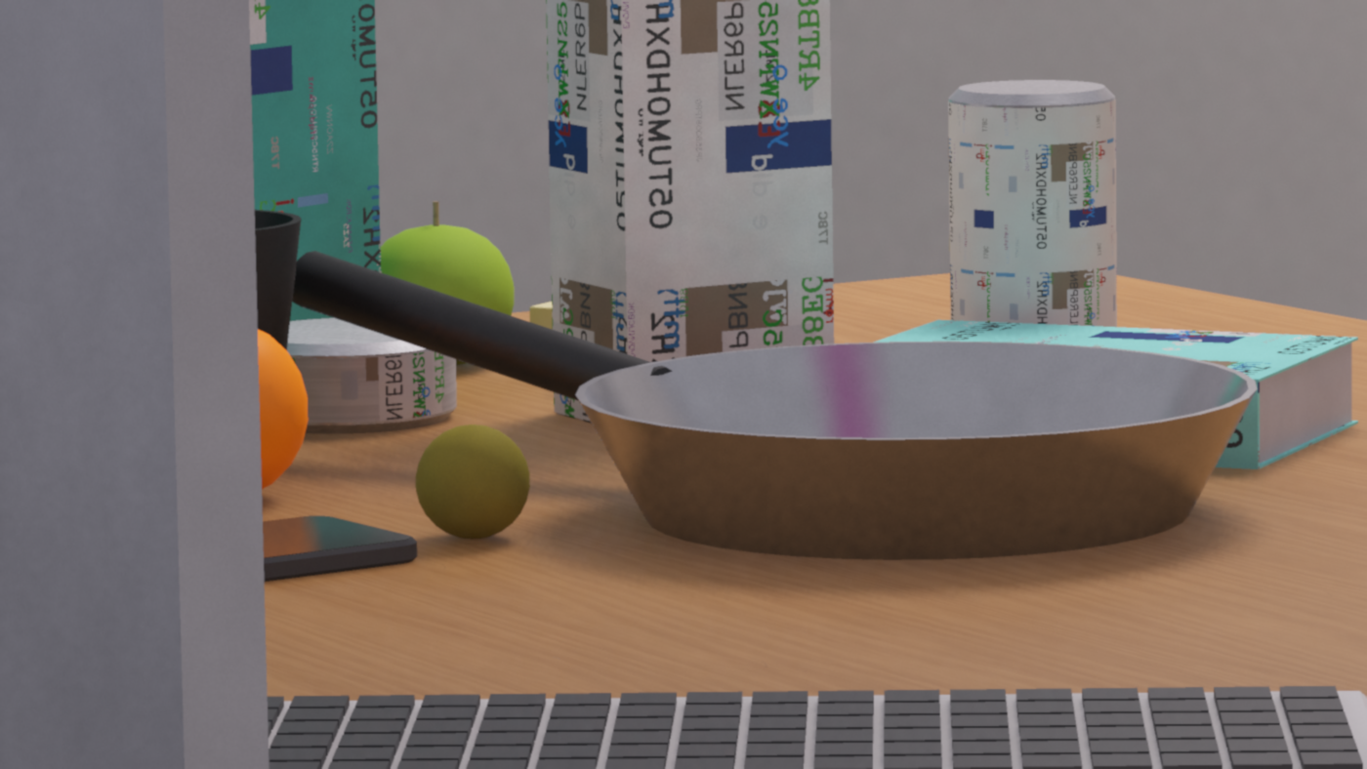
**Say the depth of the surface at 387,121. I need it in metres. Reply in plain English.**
Roughly 6.3 m.

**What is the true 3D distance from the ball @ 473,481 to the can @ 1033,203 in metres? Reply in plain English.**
Straight line: 0.4 m.

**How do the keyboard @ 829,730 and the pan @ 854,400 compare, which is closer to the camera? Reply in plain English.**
The keyboard, by the look of it.

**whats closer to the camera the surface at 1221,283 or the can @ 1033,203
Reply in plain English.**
The can @ 1033,203 is closest.

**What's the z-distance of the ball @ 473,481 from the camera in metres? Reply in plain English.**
I'd say 2.2 m.

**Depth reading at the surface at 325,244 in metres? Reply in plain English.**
Maybe 2.6 m.

